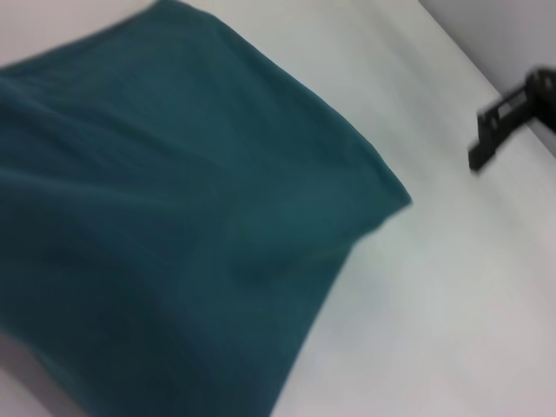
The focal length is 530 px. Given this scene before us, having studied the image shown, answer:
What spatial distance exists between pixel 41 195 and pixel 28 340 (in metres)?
0.075

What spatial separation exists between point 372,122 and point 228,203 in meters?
0.212

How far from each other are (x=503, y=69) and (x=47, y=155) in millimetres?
619

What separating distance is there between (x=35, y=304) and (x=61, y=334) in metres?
0.018

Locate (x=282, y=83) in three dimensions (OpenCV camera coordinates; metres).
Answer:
(0.008, -0.102, 0.425)

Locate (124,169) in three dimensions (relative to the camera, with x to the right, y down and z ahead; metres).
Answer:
(-0.086, -0.024, 0.310)

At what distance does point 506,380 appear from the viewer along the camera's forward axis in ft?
1.365

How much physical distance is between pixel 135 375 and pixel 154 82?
197 mm

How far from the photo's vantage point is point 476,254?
485mm

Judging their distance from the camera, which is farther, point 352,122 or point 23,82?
point 352,122

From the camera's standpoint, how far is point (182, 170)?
1.094 ft

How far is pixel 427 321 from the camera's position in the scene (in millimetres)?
399

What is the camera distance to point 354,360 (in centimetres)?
33.7

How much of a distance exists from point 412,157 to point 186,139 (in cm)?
24.7

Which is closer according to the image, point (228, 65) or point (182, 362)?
point (182, 362)

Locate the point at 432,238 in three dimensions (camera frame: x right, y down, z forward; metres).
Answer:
(0.138, 0.023, 0.458)

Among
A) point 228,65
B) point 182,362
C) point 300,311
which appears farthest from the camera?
point 228,65

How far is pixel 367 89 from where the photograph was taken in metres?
0.526

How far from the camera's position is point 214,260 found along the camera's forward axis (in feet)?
1.025

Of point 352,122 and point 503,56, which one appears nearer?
point 352,122

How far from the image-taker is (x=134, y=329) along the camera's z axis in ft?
0.869

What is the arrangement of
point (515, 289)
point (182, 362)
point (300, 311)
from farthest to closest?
point (515, 289), point (300, 311), point (182, 362)

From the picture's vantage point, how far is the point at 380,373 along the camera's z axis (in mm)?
345
